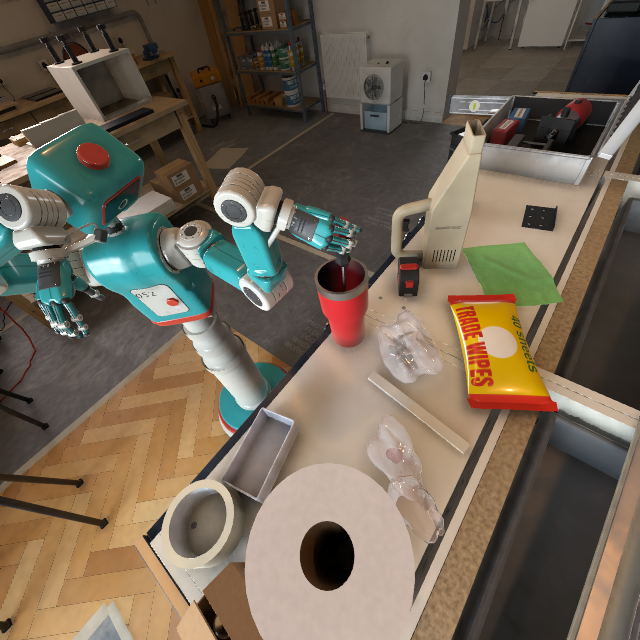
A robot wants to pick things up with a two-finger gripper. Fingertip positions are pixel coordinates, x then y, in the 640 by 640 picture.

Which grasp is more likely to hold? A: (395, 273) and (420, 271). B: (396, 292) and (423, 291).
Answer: A

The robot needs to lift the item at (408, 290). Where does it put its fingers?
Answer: [[394, 277], [422, 275]]

